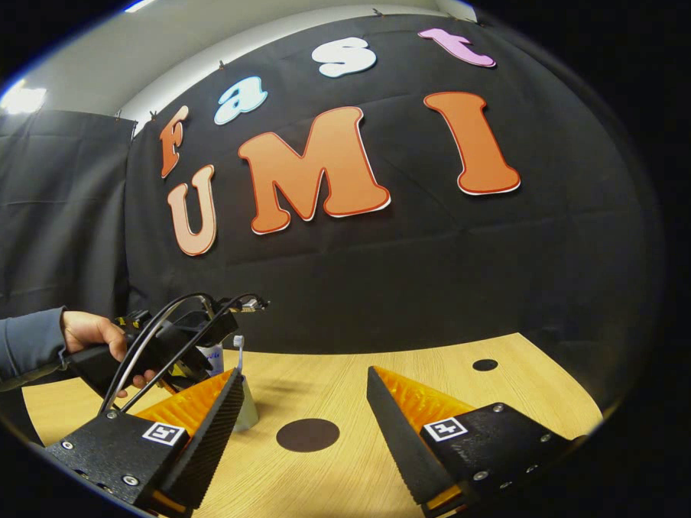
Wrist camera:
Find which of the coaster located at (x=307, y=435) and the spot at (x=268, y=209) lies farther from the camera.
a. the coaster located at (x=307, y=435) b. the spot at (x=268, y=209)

b

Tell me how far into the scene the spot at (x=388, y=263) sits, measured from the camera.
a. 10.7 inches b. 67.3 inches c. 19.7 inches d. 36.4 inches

c

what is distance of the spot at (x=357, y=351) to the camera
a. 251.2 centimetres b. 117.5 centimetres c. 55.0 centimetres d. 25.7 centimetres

c

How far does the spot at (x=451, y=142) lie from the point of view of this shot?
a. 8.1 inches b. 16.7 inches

b

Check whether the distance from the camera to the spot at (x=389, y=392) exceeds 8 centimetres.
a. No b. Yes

b

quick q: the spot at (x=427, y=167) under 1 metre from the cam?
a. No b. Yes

b

